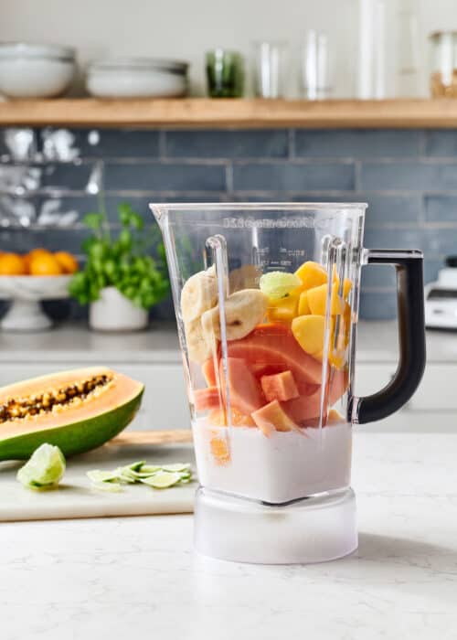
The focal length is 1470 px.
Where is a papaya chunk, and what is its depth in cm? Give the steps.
Location: (277, 355)
Edges: (234, 340), (320, 375)
Span in pixels = √((320 - 234)² + (375 - 340)²) = 93 px
Physical span ≈ 6.5 cm
Distance = focal length × physical span / span in pixels = 1470 × 6.5 / 93 = 102.7 cm
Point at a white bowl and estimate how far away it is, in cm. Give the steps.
Location: (137, 79)
Edges: (86, 79), (186, 78)
Span in pixels = √((186 - 86)² + (79 - 78)²) = 100 px
Physical span ≈ 17.1 cm
Distance = focal length × physical span / span in pixels = 1470 × 17.1 / 100 = 251.4 cm
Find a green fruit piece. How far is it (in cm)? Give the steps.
Location: (43, 468)
Edges: (24, 485), (60, 451)
Span in pixels = √((60 - 24)² + (485 - 451)²) = 50 px
Physical span ≈ 4.1 cm
Distance = focal length × physical span / span in pixels = 1470 × 4.1 / 50 = 120.5 cm
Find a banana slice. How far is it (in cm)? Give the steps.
Location: (236, 315)
Edges: (204, 334), (266, 297)
Span in pixels = √((266 - 204)² + (334 - 297)²) = 72 px
Physical span ≈ 5.1 cm
Distance = focal length × physical span / span in pixels = 1470 × 5.1 / 72 = 104.1 cm
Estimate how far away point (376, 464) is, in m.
1.323
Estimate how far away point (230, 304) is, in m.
1.037
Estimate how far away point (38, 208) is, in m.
2.821
